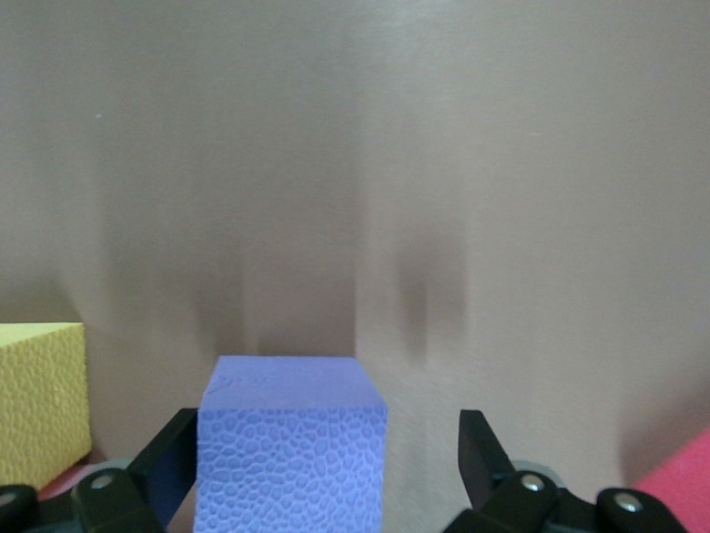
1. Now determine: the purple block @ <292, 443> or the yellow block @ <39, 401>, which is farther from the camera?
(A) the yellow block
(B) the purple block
A
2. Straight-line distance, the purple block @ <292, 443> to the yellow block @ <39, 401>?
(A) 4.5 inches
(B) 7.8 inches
A
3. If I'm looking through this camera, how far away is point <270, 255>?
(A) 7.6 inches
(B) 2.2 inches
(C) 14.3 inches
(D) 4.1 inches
A
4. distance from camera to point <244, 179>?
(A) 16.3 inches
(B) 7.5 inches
B
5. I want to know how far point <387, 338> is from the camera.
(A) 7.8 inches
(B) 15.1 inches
A
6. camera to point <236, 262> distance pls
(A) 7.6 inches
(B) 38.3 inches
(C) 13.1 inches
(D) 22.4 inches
A
